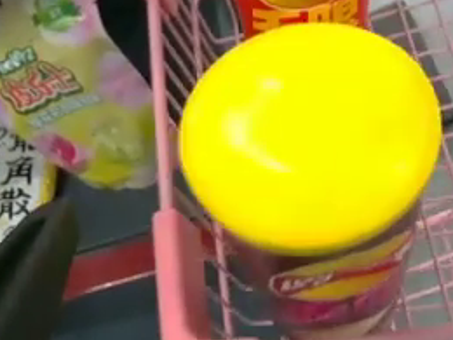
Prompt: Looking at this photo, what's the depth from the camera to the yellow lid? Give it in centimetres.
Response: around 14.2 cm

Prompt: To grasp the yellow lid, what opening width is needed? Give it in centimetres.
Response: around 6.7 cm

